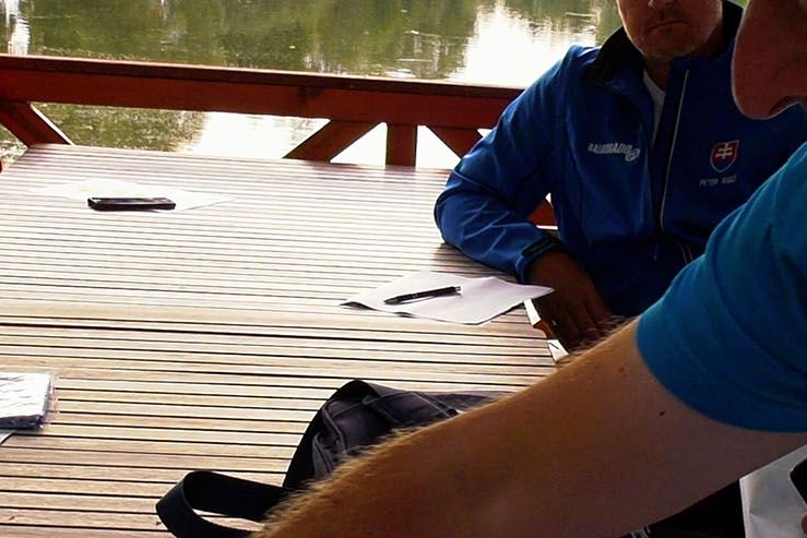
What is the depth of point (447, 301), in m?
3.346
